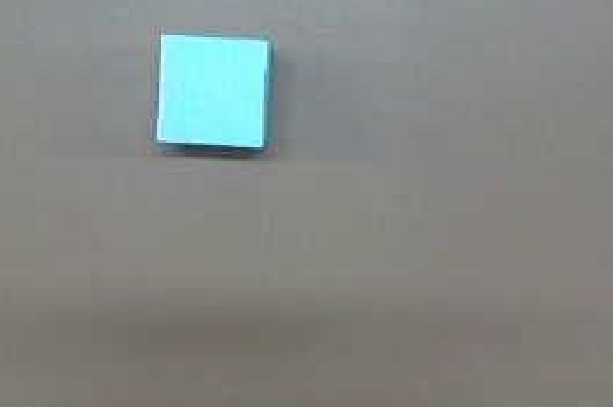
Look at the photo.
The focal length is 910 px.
Input: Is the blue block at column 214, row 80's width under 13 cm?
Output: Yes.
Input: From where this photo was taken, how far away is the blue block at column 214, row 80? Round it.
Output: Roughly 52 cm.
